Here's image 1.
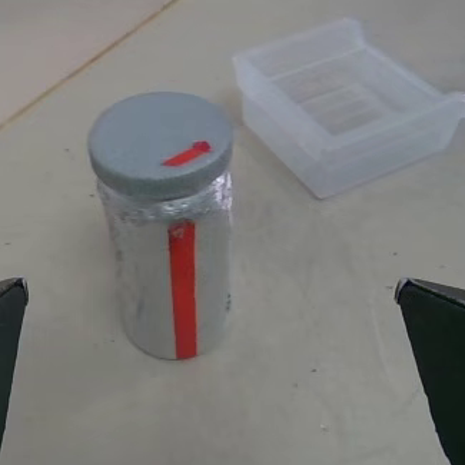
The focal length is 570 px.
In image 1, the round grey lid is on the left.
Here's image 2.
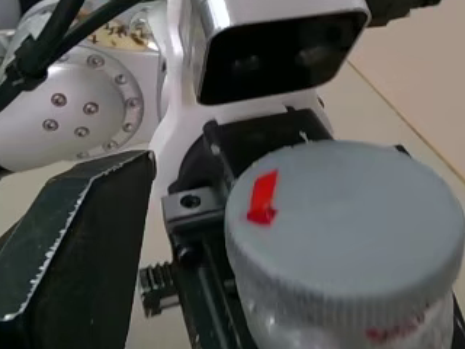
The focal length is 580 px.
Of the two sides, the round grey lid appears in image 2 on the right.
